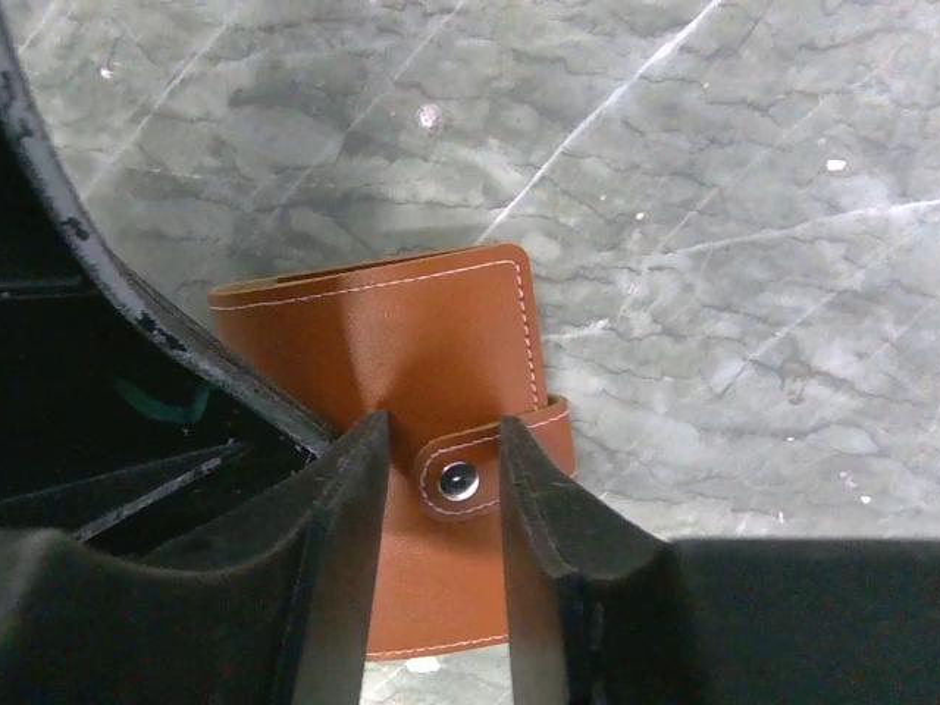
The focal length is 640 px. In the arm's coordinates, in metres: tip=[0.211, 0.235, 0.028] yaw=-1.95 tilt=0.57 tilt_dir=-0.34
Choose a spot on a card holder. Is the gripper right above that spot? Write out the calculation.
Card holder: pixel (404, 334)
Going straight down, the gripper lands at: (440, 429)
Gap right in the picture ≈ -0.008 m
Gap up in the picture ≈ 0.023 m
Picture right, in the arm's axes = (cos(yaw), sin(yaw)) = (cos(-1.95), sin(-1.95)) = (-0.370, -0.929)
Picture up, in the arm's axes = (-sin(yaw), cos(yaw)) = (0.929, -0.370)
Move = gap right · picture right + gap up · picture up = -0.008 · (-0.370, -0.929) + 0.023 · (0.929, -0.370) = (0.024, -0.001) m
New position = tip + move = (0.211, 0.235) + (0.024, -0.001) = (0.235, 0.234) m
Length of the move = √(0.024² + (-0.001)²) = 0.024 m
Lined up (within 0.02 m)? 0.024 ≥ 0.02, so no
